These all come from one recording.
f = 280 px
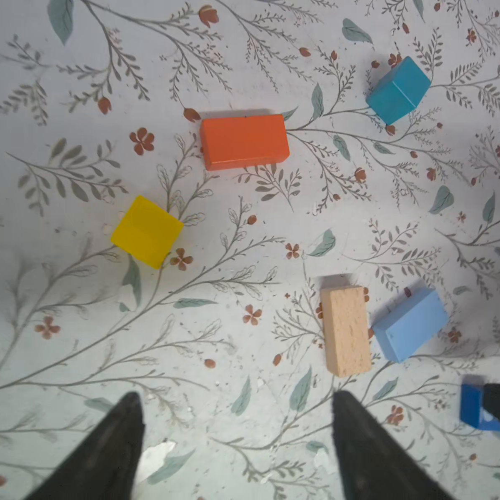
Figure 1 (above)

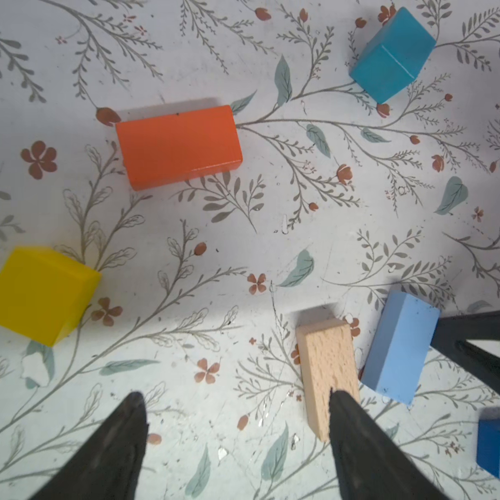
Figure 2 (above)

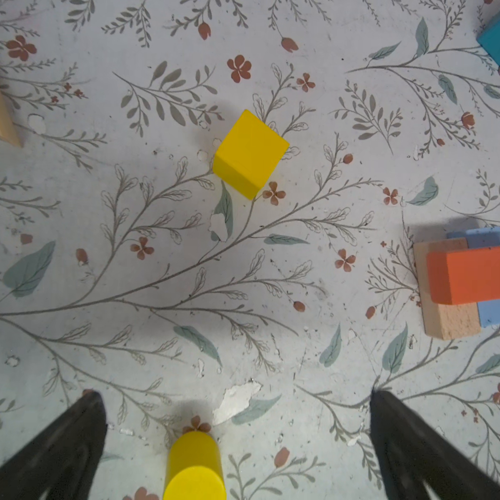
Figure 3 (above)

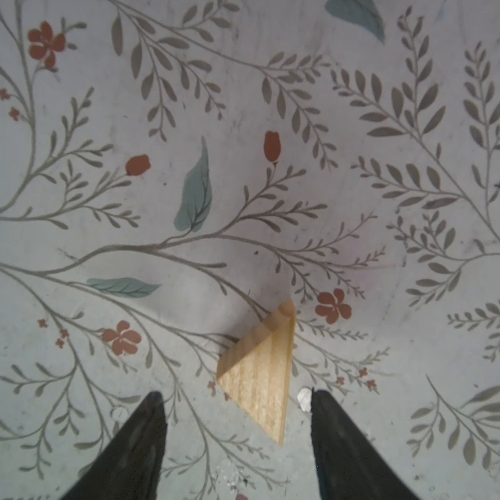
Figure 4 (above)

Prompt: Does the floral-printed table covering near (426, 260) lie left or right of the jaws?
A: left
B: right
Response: B

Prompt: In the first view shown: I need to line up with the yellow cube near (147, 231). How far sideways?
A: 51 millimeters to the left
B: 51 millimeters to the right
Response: A

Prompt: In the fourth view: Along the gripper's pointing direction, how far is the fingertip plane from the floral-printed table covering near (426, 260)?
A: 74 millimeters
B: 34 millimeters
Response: B

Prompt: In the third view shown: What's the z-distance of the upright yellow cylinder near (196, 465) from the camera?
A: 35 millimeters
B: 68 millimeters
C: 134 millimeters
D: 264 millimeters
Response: C

